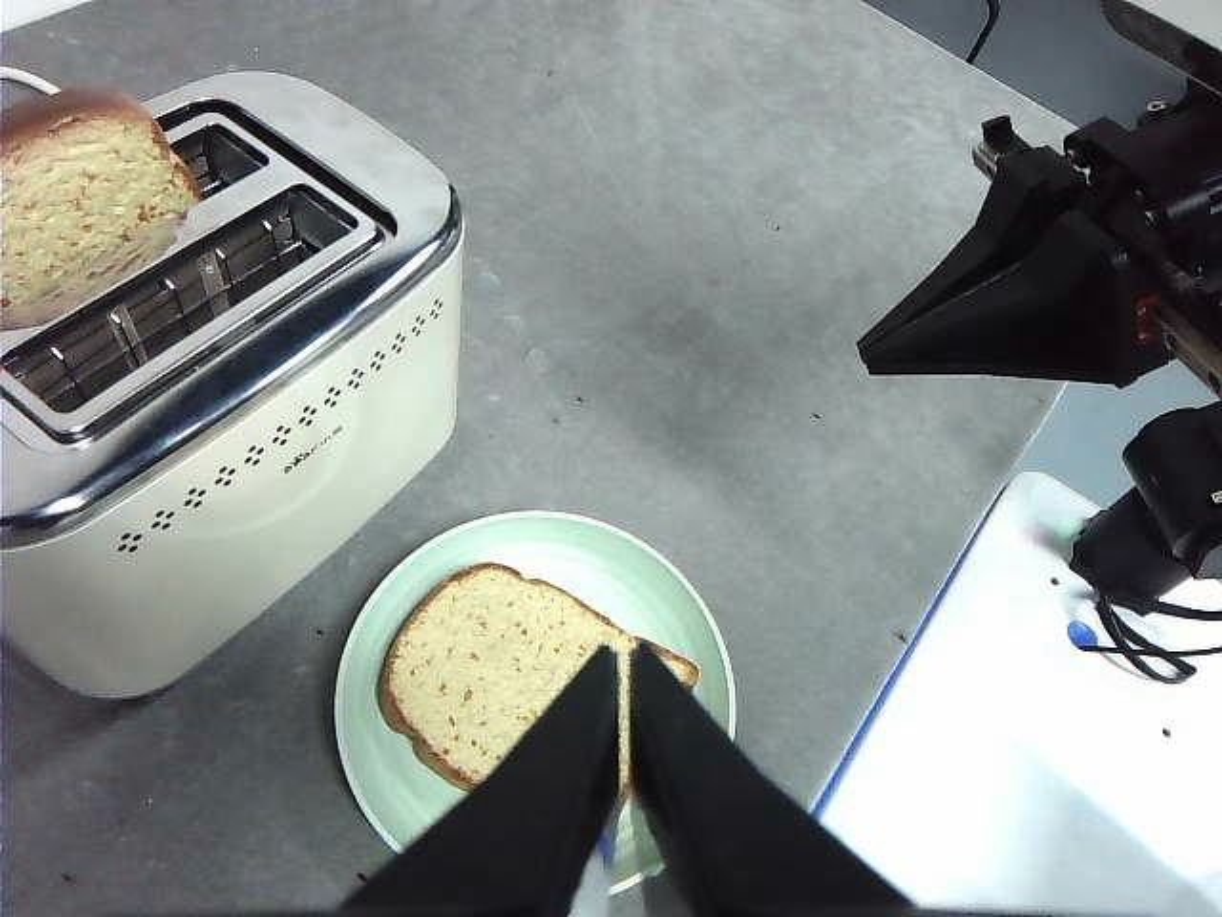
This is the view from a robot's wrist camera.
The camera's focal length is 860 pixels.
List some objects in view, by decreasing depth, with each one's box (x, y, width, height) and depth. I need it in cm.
1. light green plate: [334, 512, 401, 380]; 51.2 cm
2. bread slice: [378, 564, 321, 229]; 45.0 cm
3. bread slice: [0, 88, 199, 241]; 33.8 cm
4. silver toaster: [0, 73, 462, 624]; 30.8 cm

